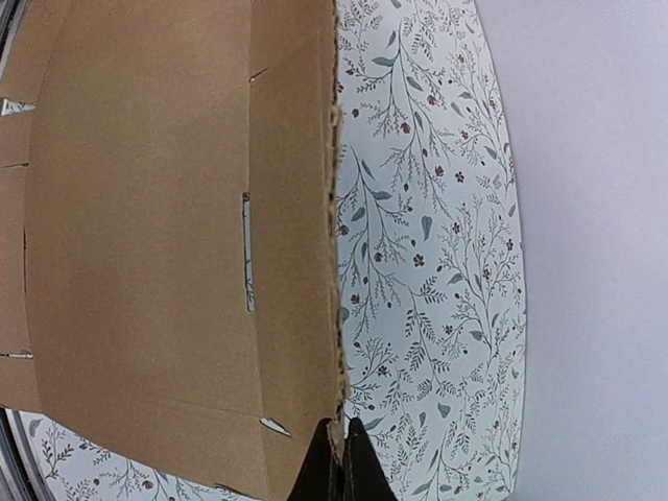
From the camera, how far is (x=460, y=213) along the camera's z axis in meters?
0.474

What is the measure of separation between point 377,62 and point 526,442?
2.227 ft

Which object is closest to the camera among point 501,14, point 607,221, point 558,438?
point 607,221

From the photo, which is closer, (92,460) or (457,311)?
(92,460)

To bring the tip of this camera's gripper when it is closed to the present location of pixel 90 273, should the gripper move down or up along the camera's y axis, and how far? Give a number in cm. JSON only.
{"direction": "up", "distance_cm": 3.5}

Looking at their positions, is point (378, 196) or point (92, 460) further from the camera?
point (378, 196)

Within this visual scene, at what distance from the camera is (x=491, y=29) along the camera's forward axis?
0.529 metres

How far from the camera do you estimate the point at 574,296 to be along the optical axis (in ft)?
1.489

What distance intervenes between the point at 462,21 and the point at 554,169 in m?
0.307

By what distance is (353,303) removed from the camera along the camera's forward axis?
39.4cm

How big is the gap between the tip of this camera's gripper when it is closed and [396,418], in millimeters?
368

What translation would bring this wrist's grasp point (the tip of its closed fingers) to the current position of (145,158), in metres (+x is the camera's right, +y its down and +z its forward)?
(-0.117, -0.108, 0.098)

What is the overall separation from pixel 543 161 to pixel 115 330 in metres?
0.586

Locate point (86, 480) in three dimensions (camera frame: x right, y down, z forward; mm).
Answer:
(-259, 241, 250)

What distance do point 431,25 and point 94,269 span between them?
22.09 inches

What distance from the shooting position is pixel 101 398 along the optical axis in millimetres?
204

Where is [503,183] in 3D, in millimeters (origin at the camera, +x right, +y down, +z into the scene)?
(270, -105, 523)

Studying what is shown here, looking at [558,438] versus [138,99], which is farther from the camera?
[558,438]

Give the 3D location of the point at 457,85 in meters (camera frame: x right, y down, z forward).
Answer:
(0.189, -0.254, 0.491)

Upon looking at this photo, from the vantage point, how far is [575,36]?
1.270ft

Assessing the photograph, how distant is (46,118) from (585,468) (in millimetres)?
820

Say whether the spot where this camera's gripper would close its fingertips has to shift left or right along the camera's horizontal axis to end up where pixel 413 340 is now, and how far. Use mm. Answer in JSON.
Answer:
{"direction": "right", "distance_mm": 97}

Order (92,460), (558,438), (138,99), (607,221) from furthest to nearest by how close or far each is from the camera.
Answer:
1. (558,438)
2. (607,221)
3. (92,460)
4. (138,99)

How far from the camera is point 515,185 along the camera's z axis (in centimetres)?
53.6

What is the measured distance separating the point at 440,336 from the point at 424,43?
0.428 metres

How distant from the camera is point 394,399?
0.414m

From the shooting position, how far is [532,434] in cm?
51.3
